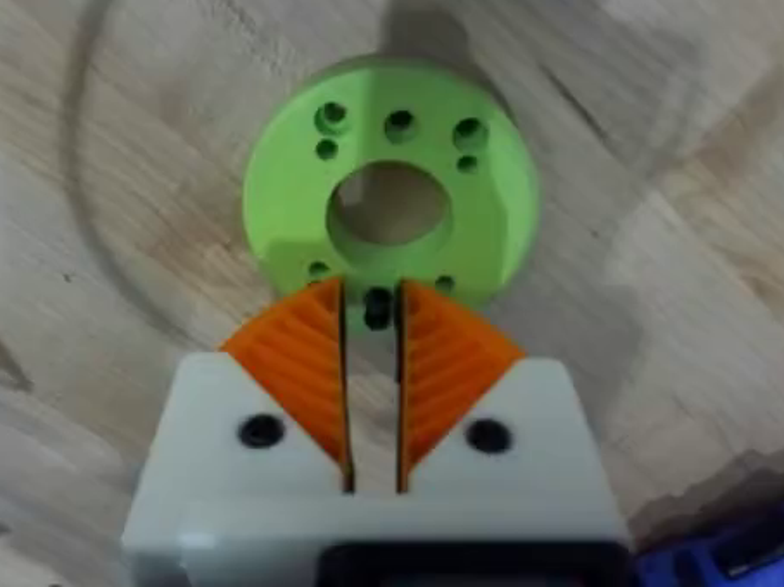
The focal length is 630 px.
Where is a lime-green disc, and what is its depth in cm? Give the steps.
Pixel: (384, 111)
Edge pixels: (243, 216), (531, 160)
Span in pixels = √((531 - 243)² + (216 - 160)²) = 293 px
Physical span ≈ 8.6 cm
Distance = focal length · physical span / span in pixels = 630 · 8.6 / 293 = 18.5 cm
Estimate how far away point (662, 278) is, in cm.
21.5
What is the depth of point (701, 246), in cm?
20.8
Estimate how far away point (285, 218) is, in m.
0.19
